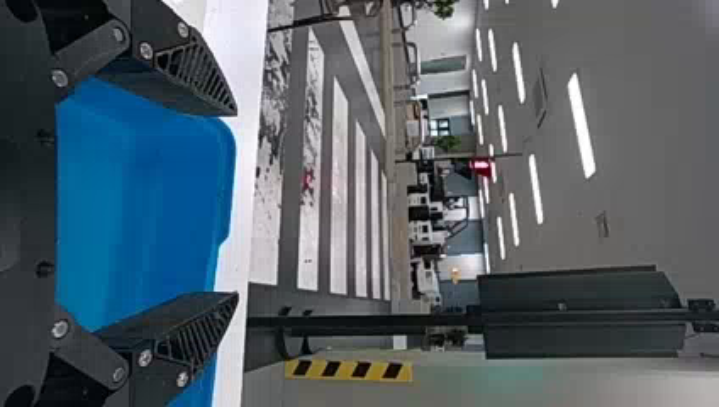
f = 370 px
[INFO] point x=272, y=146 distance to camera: 236 cm
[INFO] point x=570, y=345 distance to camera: 140 cm
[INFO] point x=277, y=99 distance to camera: 252 cm
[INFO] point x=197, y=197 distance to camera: 37 cm
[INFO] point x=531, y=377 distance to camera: 195 cm
